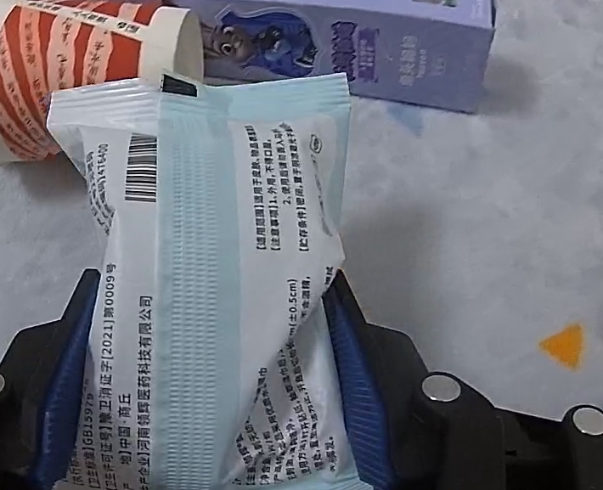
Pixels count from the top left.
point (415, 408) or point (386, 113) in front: point (415, 408)
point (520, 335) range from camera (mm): 155
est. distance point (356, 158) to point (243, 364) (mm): 113
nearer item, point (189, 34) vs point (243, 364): point (243, 364)
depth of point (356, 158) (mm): 191
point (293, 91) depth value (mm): 128
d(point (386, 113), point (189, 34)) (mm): 82
